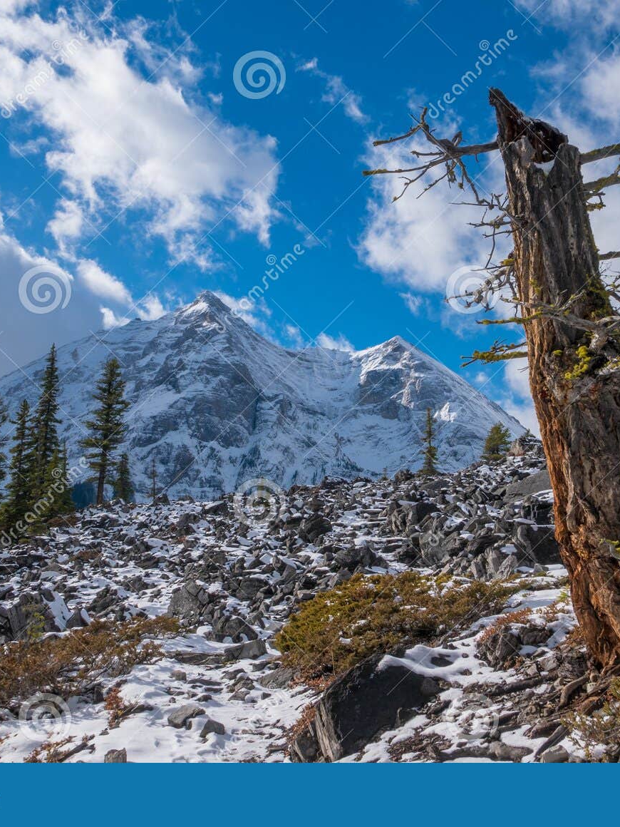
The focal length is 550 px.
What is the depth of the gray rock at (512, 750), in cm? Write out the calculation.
Edge pixels: (488, 744), (531, 754)
Actual size ≈ 38.5 cm
Size in pixels = √((531 - 488)² + (754 - 744)²) = 44 px
Depth = focal length × actual size / size in pixels = 550 × 38.5 / 44 = 481.2 cm
